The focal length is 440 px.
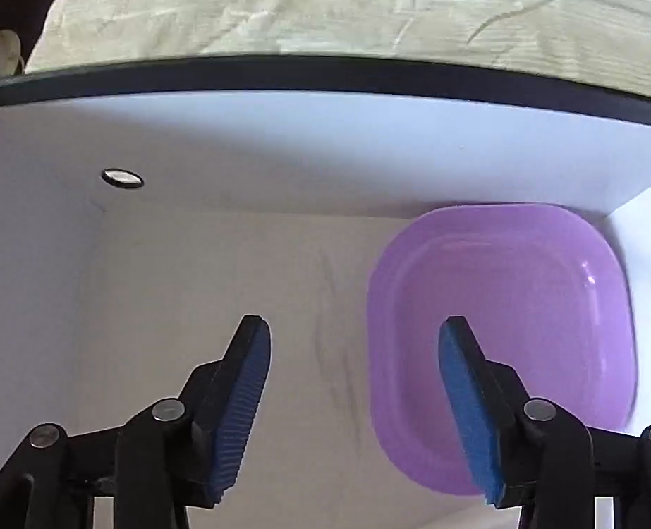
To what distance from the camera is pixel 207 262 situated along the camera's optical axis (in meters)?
0.20

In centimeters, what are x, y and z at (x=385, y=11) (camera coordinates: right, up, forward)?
(3.6, 15.5, 23.5)

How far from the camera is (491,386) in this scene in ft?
0.27

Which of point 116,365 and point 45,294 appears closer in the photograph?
point 45,294

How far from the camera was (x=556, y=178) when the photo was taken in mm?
156

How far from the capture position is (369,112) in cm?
12.1

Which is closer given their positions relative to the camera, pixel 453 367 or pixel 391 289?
pixel 453 367

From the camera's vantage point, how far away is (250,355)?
99 millimetres

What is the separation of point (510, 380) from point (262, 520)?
146 mm

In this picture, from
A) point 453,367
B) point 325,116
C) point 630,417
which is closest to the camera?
point 453,367

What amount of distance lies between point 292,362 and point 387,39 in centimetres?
18.6

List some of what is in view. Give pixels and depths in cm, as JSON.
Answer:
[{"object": "white-lined box", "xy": [25, 255], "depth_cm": 15.0}, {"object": "purple plate", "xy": [504, 333], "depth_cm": 18.4}]

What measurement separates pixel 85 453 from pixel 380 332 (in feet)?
0.43

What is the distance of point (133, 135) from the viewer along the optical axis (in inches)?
5.48

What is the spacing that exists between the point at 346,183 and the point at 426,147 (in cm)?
4.2

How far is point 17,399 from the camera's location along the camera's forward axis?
142mm

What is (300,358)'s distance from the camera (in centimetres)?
19.0

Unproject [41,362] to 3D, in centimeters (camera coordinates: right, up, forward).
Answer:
(-12.6, -4.6, 16.0)
